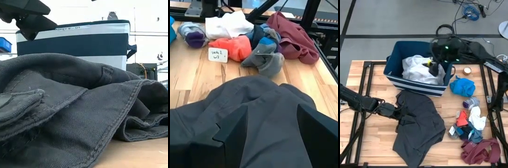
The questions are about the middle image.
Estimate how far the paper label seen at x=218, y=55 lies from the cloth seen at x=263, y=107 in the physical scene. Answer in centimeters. 20.5 cm or so.
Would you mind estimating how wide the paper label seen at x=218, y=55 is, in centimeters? Around 3.6 cm, I'd say.
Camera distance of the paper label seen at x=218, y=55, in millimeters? 392 mm or so.
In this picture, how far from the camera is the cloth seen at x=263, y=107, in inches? Estimated at 10.7 in.
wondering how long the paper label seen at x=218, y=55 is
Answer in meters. About 0.053 m, I think.
